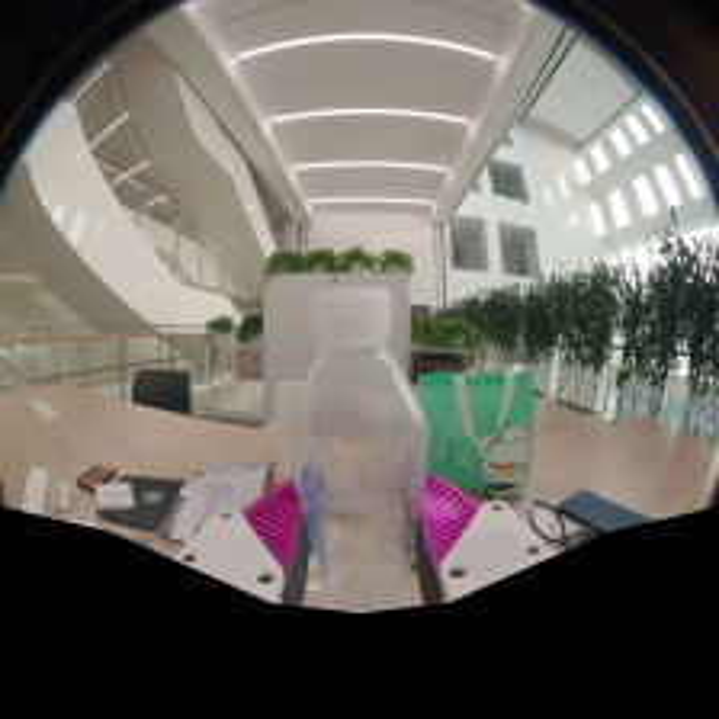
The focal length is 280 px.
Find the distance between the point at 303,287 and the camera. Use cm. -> about 286.4 centimeters
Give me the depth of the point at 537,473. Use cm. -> about 51.9 centimeters
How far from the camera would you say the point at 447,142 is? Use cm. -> about 421.0 centimeters
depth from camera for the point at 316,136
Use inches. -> about 173.9 inches
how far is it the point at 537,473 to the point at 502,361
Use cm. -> about 364.2 centimeters
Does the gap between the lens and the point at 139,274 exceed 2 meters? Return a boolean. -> true
